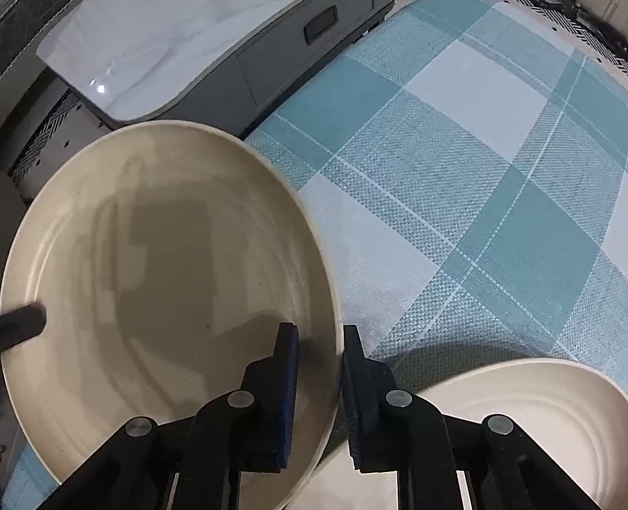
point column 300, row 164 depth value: 7 inches
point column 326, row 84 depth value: 7 inches
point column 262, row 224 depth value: 6 inches
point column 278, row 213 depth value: 5 inches
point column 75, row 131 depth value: 31 inches
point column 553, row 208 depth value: 6 inches
